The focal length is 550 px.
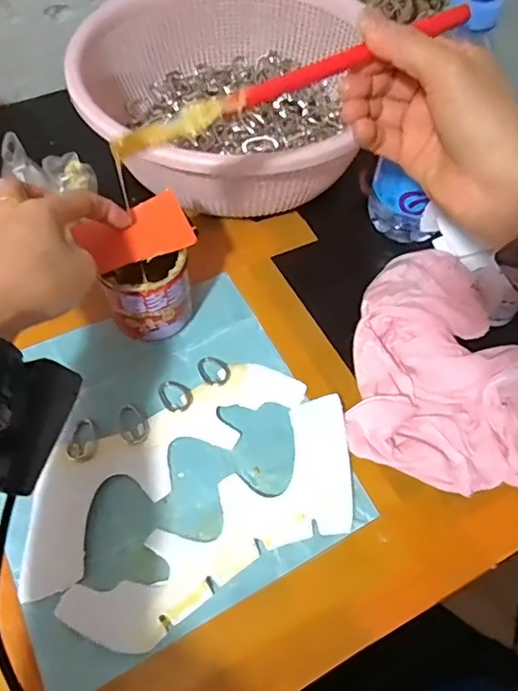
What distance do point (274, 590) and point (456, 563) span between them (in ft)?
0.376

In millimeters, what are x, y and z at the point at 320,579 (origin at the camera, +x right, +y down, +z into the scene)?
(38, 144, 343)

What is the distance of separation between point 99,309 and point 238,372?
0.430 ft

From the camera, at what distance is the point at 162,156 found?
393mm

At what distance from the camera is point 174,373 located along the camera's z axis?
1.361ft

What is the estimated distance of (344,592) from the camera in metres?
0.338

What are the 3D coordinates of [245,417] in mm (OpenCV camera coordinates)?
(-10, 51, 398)

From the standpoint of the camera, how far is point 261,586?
0.342 metres

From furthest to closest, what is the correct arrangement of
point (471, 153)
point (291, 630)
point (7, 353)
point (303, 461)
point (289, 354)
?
point (289, 354), point (303, 461), point (291, 630), point (471, 153), point (7, 353)

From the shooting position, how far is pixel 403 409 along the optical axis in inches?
15.06

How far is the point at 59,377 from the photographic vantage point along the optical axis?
29.9cm

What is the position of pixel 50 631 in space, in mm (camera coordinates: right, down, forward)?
(-121, 165, 323)

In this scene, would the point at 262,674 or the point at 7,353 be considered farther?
the point at 262,674

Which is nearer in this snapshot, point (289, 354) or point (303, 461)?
point (303, 461)

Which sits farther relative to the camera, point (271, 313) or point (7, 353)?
point (271, 313)

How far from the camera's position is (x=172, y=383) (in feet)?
1.345

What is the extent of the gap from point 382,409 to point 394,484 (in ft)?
0.166

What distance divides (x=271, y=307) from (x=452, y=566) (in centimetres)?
22.6

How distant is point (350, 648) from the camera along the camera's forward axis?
0.322 metres

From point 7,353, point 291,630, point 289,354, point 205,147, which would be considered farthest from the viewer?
point 205,147

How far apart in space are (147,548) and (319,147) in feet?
0.955

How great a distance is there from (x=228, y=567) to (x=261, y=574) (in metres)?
0.021

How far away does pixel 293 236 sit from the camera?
19.65 inches
